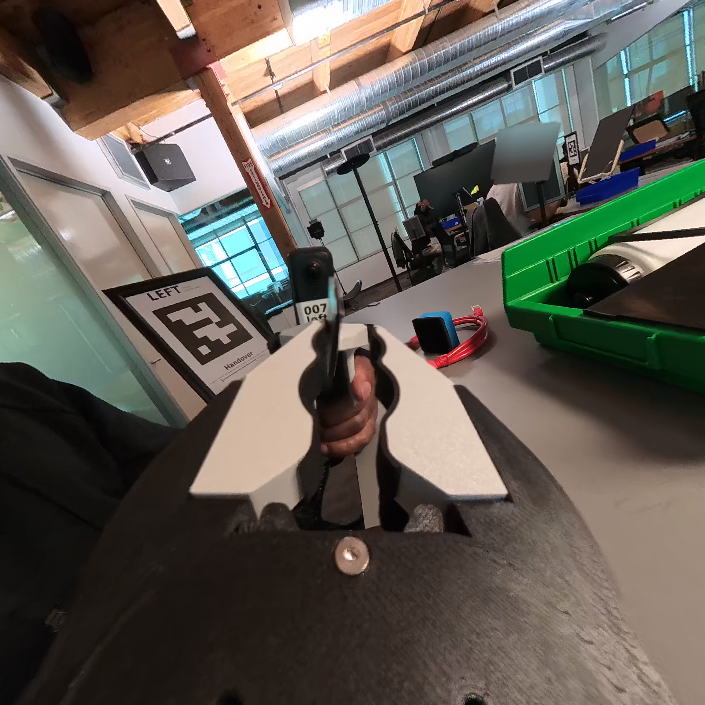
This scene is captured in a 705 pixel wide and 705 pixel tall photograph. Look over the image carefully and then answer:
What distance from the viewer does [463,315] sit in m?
0.481

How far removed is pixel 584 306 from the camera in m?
0.263

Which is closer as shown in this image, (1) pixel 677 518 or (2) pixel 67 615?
(1) pixel 677 518

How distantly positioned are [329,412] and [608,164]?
3.260m

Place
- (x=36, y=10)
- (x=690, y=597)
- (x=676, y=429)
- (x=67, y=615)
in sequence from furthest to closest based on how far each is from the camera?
(x=36, y=10)
(x=67, y=615)
(x=676, y=429)
(x=690, y=597)

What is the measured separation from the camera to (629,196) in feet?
0.958

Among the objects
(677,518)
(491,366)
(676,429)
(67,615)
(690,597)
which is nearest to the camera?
(690,597)

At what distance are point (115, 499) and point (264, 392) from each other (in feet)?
1.017

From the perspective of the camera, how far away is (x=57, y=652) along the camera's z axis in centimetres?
4.3

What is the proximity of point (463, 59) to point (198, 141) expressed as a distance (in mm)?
3845

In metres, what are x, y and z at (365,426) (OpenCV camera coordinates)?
(0.011, 0.065, 0.259)

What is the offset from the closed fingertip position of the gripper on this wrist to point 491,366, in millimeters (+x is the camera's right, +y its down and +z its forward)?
(148, 29, 155)

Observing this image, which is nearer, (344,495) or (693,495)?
(693,495)

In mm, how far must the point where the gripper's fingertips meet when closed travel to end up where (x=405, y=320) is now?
456

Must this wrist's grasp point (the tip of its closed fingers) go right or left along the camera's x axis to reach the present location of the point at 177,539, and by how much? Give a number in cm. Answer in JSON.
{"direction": "left", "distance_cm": 3.1}

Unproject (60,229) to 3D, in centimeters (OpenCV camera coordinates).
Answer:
(-207.8, -87.2, 210.1)

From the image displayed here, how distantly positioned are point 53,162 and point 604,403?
345.6cm

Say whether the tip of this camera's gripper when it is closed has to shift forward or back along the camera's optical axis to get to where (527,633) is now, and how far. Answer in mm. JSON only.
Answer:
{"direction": "back", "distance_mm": 110}

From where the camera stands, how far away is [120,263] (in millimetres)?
2592

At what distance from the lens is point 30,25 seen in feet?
7.247

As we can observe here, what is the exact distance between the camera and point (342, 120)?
4.330 meters

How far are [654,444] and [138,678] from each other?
9.21 inches

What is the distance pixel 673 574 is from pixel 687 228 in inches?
10.47

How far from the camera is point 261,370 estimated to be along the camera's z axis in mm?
99

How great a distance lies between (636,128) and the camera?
378.2cm

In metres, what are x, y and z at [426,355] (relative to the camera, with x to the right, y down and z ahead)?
(0.100, 0.005, 0.401)

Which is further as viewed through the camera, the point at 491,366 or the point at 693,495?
the point at 491,366
